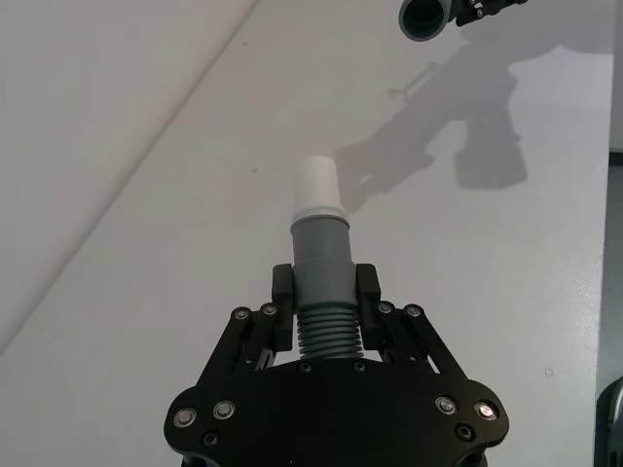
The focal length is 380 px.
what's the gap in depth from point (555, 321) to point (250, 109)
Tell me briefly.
Estimated 191 millimetres.
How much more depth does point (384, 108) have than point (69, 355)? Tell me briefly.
Close to 117 millimetres.
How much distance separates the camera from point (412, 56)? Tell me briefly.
Roughly 460 millimetres.
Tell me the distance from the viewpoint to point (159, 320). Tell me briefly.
Close to 308 millimetres.
